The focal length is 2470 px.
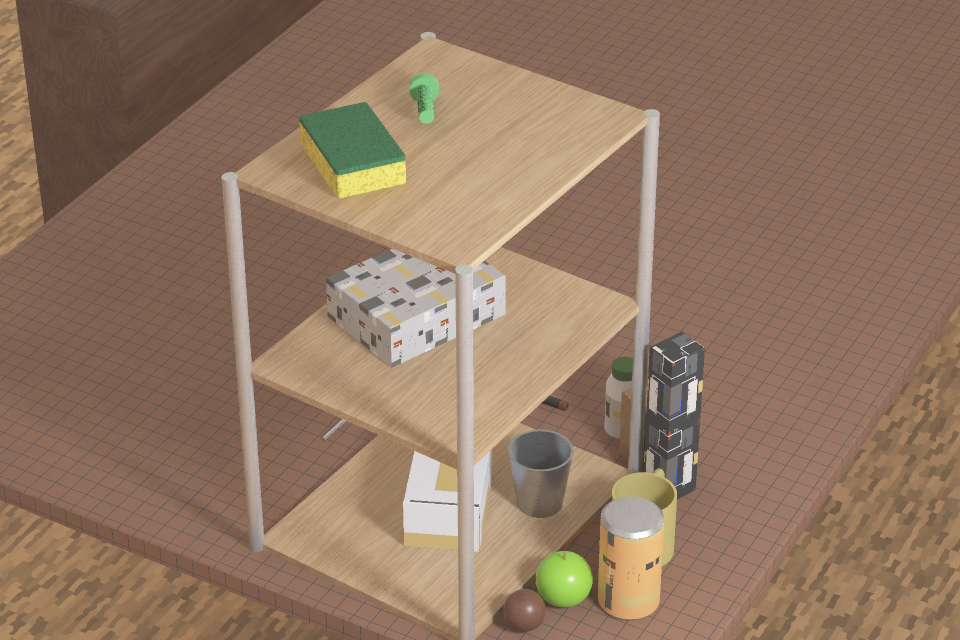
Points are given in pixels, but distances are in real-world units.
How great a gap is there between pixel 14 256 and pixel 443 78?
0.83 metres

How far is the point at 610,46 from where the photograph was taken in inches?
141.03

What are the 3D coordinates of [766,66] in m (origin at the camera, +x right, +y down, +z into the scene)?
(0.410, -0.363, 3.535)

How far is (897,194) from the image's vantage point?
326.8 cm

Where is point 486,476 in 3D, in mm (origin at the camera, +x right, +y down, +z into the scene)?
(7, 172, 2713)

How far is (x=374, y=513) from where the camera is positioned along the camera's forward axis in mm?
2738

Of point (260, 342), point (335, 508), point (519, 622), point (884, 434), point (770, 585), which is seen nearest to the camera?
point (519, 622)

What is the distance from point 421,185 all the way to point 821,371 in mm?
748

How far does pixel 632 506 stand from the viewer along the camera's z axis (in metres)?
2.57

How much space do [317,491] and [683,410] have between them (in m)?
0.42

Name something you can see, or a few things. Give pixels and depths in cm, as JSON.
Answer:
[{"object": "bolt", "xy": [424, 95], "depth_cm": 249.9}, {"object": "ball", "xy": [524, 610], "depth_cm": 257.0}]

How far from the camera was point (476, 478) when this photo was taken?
2686mm

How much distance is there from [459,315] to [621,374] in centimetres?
53.0

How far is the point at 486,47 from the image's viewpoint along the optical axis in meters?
3.58

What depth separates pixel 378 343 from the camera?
2.56 meters

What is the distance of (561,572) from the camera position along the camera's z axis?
8.514 ft

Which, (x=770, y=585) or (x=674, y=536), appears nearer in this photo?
(x=674, y=536)
